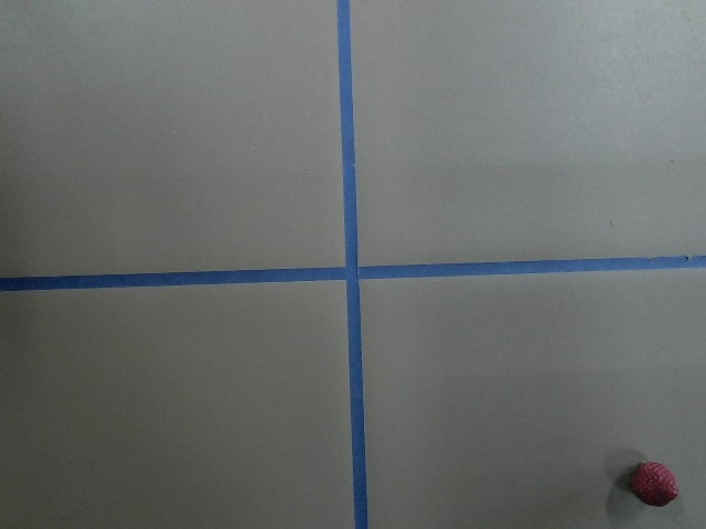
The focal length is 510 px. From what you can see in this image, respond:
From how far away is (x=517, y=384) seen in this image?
394mm

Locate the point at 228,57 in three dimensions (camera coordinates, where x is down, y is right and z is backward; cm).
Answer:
(-16.4, -9.7, -40.0)

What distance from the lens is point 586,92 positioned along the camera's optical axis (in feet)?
1.34

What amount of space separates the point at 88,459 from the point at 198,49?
32.3cm

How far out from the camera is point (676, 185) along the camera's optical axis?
0.41 meters

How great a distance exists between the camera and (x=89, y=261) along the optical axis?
389 millimetres

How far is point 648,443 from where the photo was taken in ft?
1.29

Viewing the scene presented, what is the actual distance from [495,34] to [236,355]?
323 mm

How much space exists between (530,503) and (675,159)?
29.3cm

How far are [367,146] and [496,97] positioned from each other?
0.359 feet

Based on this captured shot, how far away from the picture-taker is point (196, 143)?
396 millimetres

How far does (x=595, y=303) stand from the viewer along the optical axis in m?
0.40

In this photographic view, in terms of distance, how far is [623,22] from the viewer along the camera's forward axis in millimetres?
412

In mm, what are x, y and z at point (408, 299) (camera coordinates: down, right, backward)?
(24, 42, -395)

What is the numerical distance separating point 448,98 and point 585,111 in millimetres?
110

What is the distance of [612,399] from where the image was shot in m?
0.40

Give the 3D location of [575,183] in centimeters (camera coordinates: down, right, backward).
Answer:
(-6.6, 17.4, -40.4)

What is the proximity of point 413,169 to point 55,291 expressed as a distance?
28.8 cm
